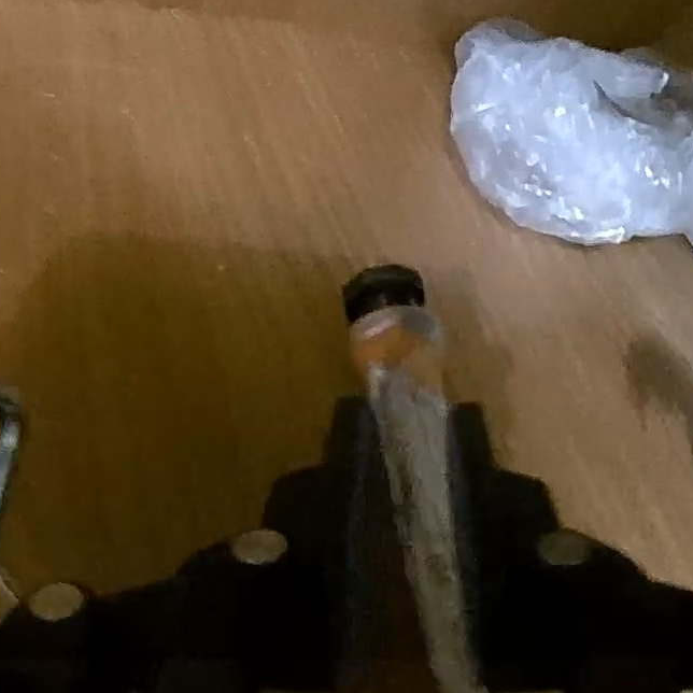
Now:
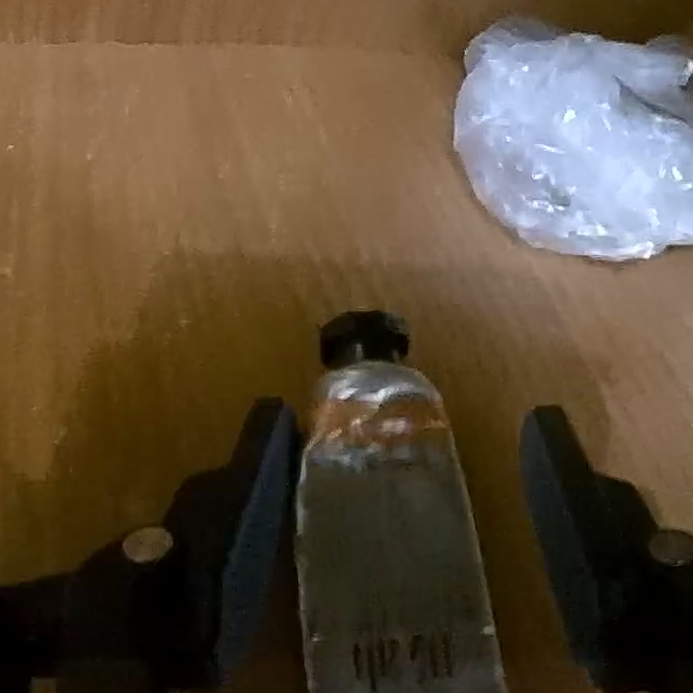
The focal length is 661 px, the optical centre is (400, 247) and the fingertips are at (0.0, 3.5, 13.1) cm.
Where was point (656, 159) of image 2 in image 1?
[634, 157]
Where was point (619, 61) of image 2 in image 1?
[601, 67]
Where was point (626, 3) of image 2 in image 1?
[603, 14]
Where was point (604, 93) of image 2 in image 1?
[585, 95]
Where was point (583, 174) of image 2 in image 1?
[570, 164]
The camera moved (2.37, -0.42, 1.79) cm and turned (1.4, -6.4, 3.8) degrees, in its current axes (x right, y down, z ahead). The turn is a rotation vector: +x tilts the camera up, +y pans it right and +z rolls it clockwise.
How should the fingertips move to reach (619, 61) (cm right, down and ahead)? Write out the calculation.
Match in image 1: (601, 67)
Lens distortion: noticeable, but triangulation still works here
Without the rotation = (601, 67) rotated by (-1.4, 6.4, -3.8) degrees = (671, 62)
Parallax in x = 671 - 619 = 52 px
Pixels from centre = 671 - 400 = 271 px
Depth = (focal length * move right - pixels from centre * move ahead) / parallax = (661 * 2.37 - 271 * 1.79) / 52 = (1566.57 - 485.09) / 52 = 1081.48 / 52 = 20.8 cm
Right of the camera ~ 7.4 cm
Down from the camera ~ -6.3 cm
From the fingertips = (right, down, depth) - fingertips = (7.4, -6.3, 20.8) - (0.0, 3.5, 13.1) = (7.4, -9.8, 7.7) cm
Between the fingers? no
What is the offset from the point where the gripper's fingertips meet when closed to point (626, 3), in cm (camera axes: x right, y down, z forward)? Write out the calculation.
Match in image 1: (603, 14)
Lens distortion: too large to triangulate
Depth ~ 28.5 cm
Right of the camera ~ 10.8 cm
Down from the camera ~ -11.6 cm
From the fingertips = (right, down, depth) - fingertips = (10.8, -11.6, 28.5) - (0.0, 3.5, 13.1) = (10.8, -15.1, 15.4) cm
Between the fingers? no
